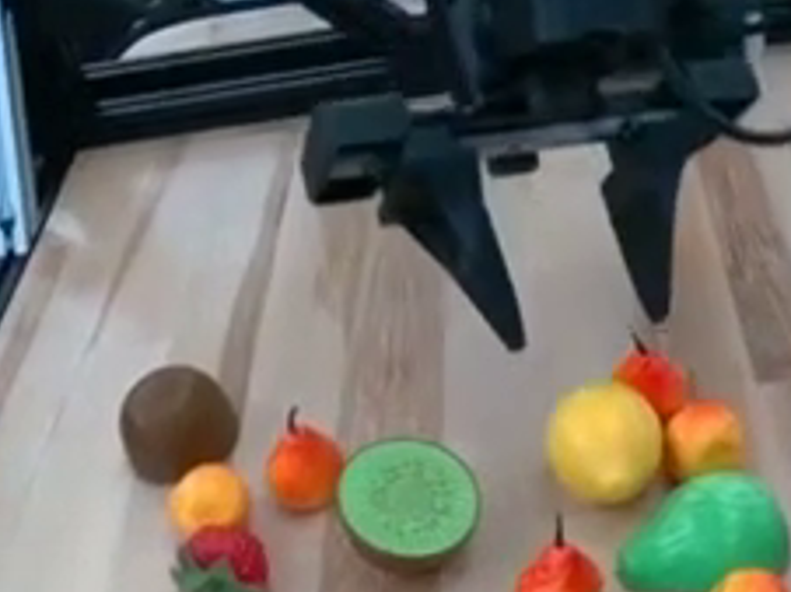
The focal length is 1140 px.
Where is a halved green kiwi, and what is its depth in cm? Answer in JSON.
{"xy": [411, 485], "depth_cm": 41.1}
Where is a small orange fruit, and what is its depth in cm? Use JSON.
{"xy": [208, 502], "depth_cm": 43.1}
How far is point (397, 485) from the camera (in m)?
0.410
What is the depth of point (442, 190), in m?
0.415
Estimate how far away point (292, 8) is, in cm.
77.3
